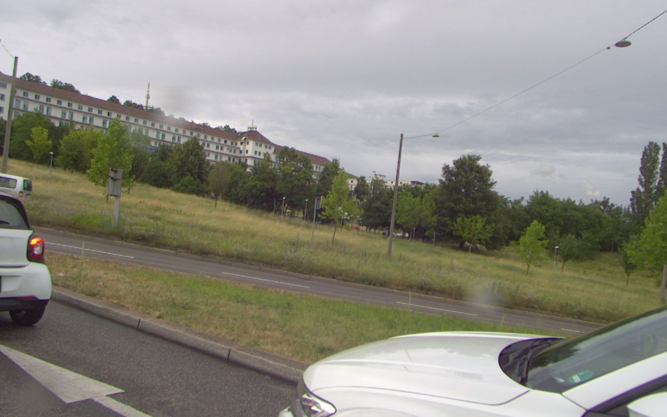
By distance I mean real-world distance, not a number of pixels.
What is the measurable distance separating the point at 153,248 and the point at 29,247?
15414 mm

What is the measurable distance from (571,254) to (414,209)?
2327cm

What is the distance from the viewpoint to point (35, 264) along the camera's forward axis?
5449 mm

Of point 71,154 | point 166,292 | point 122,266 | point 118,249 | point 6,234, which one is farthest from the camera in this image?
point 71,154

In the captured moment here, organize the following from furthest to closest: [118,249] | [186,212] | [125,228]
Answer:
[186,212] → [125,228] → [118,249]

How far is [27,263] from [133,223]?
1755 cm

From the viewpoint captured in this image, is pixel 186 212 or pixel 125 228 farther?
pixel 186 212

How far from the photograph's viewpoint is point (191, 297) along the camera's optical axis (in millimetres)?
8559

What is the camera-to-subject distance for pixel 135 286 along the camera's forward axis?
360 inches

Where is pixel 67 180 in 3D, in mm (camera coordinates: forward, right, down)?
(62618, -34059, -3452)

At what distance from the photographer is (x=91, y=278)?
31.1 ft

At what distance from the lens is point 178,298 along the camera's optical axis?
8.58m

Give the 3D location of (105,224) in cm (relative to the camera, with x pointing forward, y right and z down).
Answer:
(2096, -980, 67)

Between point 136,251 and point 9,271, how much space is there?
1463cm

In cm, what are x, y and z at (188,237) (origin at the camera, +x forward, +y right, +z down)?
(2103, -622, 120)

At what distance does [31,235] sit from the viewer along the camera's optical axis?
213 inches

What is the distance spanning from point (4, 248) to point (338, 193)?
41.3 m

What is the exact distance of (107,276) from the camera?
1006 centimetres

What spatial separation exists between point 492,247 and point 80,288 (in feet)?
242

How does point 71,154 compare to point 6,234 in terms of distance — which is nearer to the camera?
point 6,234

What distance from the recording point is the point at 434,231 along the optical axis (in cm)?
7615

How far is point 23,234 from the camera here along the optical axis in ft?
17.5

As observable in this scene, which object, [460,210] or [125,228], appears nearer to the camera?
[125,228]
